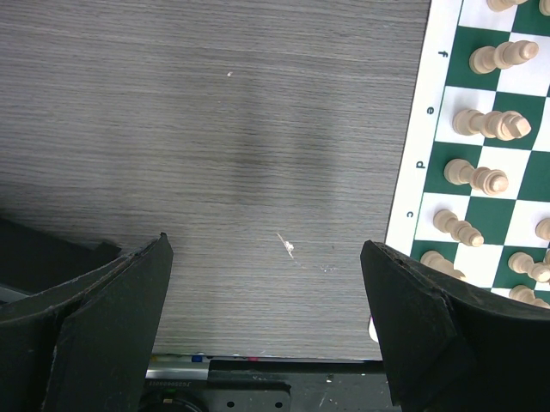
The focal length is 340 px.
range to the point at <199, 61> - 214mm
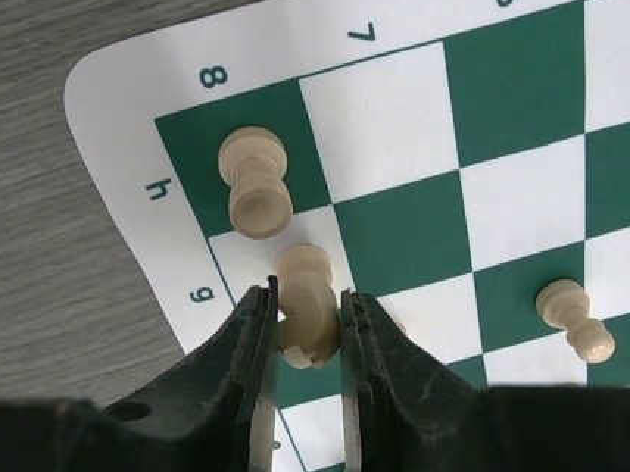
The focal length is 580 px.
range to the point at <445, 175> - 161mm
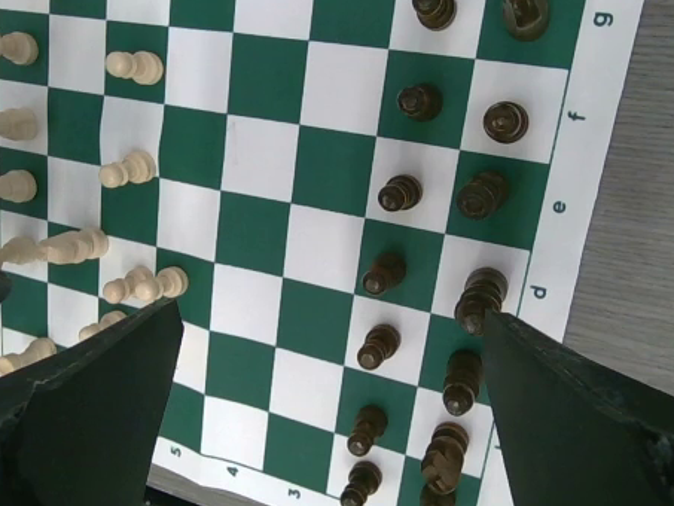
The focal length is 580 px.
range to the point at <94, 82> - 300mm
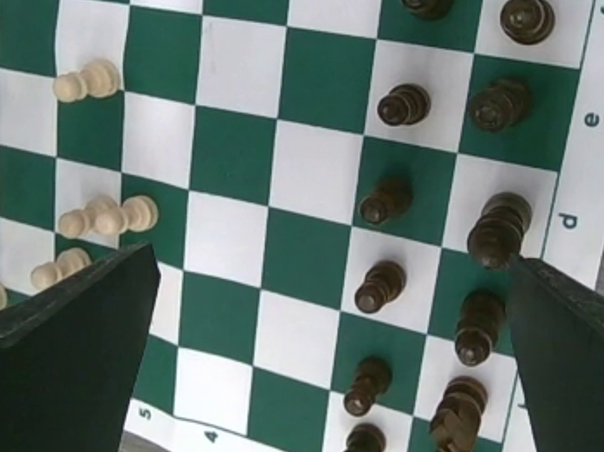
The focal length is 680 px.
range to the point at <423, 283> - 266mm
